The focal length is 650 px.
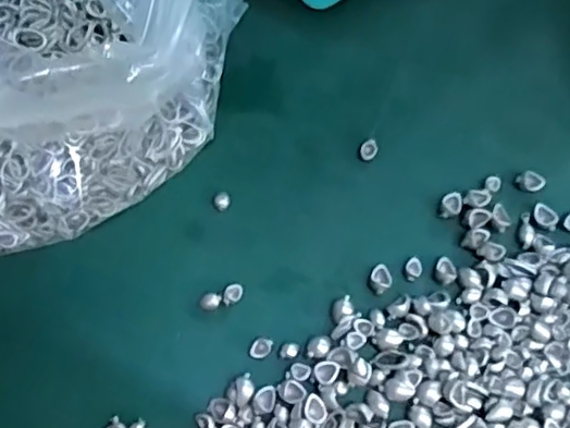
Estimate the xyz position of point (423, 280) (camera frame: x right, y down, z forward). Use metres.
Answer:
(0.065, 0.032, 0.320)

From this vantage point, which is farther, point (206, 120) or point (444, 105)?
point (444, 105)

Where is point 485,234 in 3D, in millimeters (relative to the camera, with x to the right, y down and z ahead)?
(96, 11, 326)

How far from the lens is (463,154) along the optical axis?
0.348m

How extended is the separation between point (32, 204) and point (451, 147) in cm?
21.1

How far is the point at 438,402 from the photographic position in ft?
0.971

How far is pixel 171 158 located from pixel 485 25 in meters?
0.194

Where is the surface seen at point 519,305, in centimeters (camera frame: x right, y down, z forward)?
(10.9, 4.4, 31.8)

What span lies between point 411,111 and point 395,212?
0.059 metres

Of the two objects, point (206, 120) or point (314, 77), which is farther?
point (314, 77)

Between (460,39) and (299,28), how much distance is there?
0.290 feet

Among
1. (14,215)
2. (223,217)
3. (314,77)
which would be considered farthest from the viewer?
(314,77)

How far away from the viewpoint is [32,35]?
0.916 ft

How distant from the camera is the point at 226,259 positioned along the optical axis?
1.013ft

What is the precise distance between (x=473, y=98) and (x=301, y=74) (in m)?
0.092

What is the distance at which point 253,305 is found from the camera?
30.2cm

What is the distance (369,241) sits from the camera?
319 millimetres

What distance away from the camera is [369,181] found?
33.2cm

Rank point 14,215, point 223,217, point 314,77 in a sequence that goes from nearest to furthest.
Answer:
point 14,215, point 223,217, point 314,77

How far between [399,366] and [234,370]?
74mm

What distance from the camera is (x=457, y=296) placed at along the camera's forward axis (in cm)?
31.6

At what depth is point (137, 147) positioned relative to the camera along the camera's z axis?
0.298 metres
